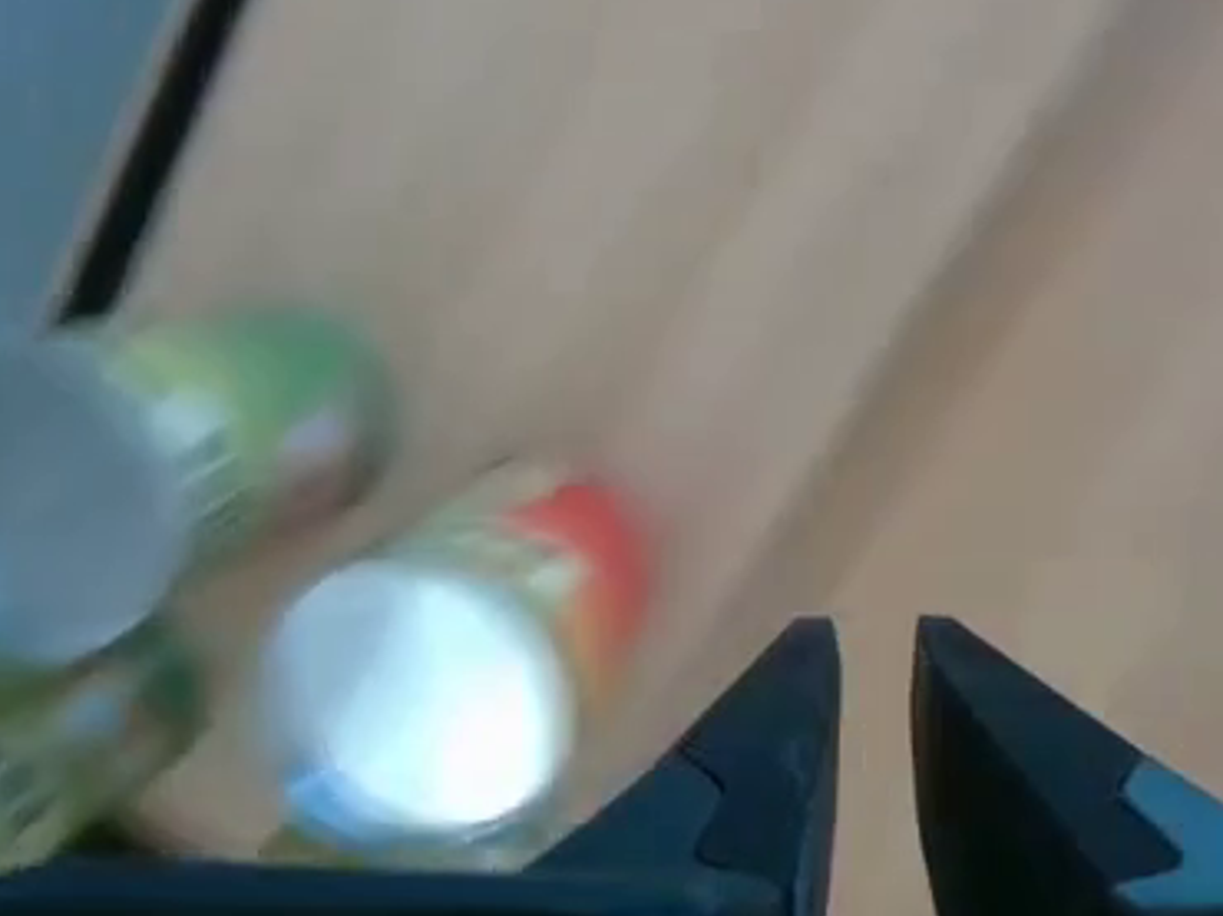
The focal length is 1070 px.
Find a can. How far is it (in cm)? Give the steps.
Pixel: (94, 454)
Opposite edges: (60, 335), (193, 564)
Span in pixels = sqrt((193 - 60)^2 + (564 - 335)^2) = 265 px
True span: about 5.3 cm
Depth = focal length * true span / span in pixels = 1070 * 5.3 / 265 = 21.4 cm
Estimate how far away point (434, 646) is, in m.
0.218
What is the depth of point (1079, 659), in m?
0.354
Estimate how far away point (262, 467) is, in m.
0.247
